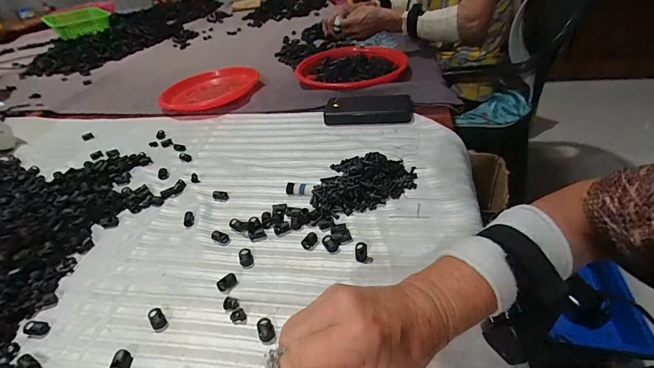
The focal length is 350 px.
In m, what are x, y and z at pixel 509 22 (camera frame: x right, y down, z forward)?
(0.345, -0.304, 0.669)

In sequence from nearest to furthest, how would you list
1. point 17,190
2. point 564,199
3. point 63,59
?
point 564,199 < point 17,190 < point 63,59

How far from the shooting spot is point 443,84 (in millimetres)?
653

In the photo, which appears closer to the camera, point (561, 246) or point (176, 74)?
point (561, 246)

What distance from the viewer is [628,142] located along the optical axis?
1.100 m

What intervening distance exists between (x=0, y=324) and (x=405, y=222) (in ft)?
1.432

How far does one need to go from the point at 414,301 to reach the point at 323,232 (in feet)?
0.647

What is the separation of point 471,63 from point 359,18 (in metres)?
0.239

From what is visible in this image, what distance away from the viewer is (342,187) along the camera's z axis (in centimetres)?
46.9

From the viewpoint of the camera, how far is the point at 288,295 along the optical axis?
1.184 ft

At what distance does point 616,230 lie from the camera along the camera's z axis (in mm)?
257

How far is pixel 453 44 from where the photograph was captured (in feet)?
2.170

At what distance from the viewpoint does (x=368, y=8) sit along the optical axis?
68.2 centimetres

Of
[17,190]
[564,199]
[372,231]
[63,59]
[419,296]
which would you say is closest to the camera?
[419,296]

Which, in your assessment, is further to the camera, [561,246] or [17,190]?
[17,190]

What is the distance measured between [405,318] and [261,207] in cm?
29.5

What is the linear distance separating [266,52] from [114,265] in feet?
2.227

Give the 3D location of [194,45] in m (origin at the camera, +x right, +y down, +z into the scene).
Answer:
(-0.403, -0.424, 1.081)

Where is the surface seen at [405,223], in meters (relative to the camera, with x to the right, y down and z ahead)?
(0.094, 0.047, 0.422)

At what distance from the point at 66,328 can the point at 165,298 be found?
0.320 ft

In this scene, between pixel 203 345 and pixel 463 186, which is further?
pixel 463 186

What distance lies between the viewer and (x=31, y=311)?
0.373 meters

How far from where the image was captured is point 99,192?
0.507 m
